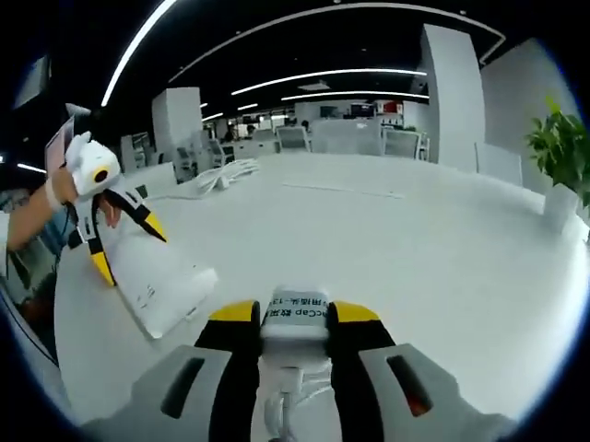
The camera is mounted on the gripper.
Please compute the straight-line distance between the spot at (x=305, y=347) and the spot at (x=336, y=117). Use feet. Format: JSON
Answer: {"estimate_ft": 18.2}
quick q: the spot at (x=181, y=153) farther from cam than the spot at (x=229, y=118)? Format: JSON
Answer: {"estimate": false}
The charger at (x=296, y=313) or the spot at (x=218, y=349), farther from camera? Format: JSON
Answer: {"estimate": "charger at (x=296, y=313)"}
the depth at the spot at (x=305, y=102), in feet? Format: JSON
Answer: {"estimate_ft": 15.5}
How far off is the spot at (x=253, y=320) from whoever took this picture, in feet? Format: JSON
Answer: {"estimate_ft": 0.3}
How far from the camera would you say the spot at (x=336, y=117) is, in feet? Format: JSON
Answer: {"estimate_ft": 15.4}
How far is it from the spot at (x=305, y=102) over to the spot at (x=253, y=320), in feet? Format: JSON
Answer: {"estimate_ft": 18.8}
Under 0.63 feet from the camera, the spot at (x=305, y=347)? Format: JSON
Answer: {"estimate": true}
